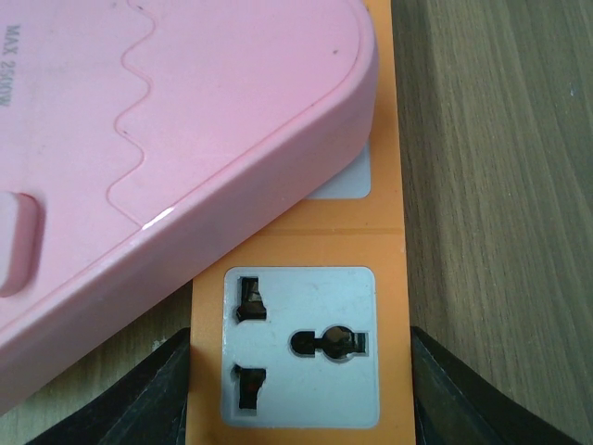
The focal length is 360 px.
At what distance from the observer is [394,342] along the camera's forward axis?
0.078 meters

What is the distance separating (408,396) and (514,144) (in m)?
0.097

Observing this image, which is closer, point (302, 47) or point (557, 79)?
point (302, 47)

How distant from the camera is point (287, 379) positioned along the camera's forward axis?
77 millimetres

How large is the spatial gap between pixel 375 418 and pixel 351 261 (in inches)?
1.29

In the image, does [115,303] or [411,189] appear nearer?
[115,303]

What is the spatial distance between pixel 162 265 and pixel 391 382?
5.2 centimetres

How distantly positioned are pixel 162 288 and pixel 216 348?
18 millimetres

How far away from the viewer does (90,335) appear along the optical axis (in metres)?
0.069

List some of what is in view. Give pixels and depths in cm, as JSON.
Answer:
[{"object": "orange strip", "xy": [300, 250], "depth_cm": 8.1}, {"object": "pink block", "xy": [167, 139], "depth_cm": 5.6}]

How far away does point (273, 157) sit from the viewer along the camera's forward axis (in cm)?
5.7

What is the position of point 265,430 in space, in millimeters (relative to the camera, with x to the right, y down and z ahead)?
(-7, 43, 76)

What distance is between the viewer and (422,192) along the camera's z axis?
12.1 cm

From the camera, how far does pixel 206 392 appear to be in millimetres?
78

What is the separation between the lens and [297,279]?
80 mm

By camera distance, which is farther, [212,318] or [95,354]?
[95,354]

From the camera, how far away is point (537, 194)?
12.2 cm

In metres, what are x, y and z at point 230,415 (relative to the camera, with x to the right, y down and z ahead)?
(-0.014, 0.041, 0.077)
